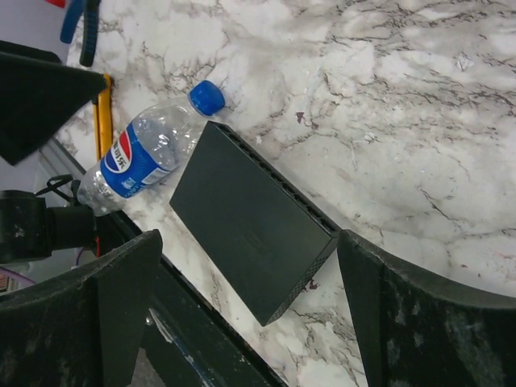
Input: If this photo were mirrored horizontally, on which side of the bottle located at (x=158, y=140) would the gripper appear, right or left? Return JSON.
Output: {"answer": "left"}
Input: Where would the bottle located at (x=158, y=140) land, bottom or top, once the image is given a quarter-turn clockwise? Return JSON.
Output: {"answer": "top"}
